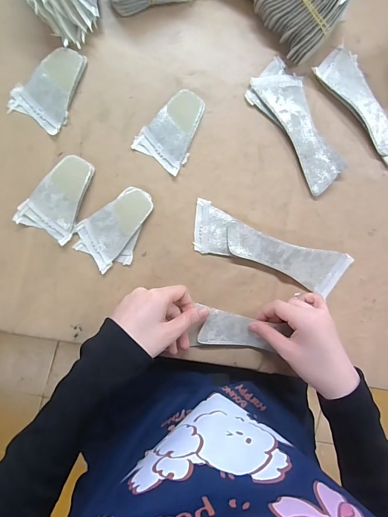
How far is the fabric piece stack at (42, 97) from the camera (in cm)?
36.5
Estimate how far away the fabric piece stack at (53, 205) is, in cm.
36.2
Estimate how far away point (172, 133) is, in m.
0.378
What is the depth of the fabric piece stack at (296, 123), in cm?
40.6
